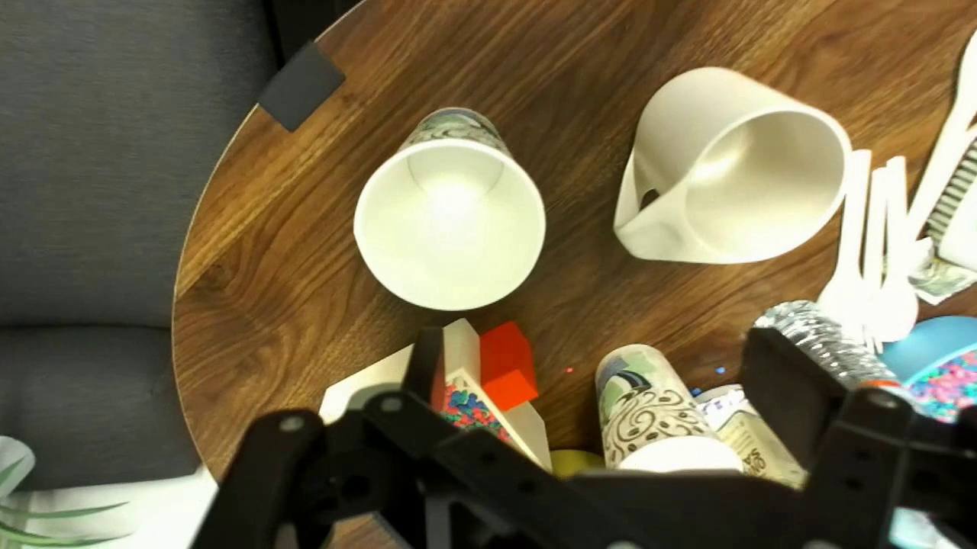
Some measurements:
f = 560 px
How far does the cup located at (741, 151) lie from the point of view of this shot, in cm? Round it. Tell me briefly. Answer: Estimated at 33cm.
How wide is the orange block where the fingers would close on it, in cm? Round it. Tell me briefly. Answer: Best guess: 4cm.
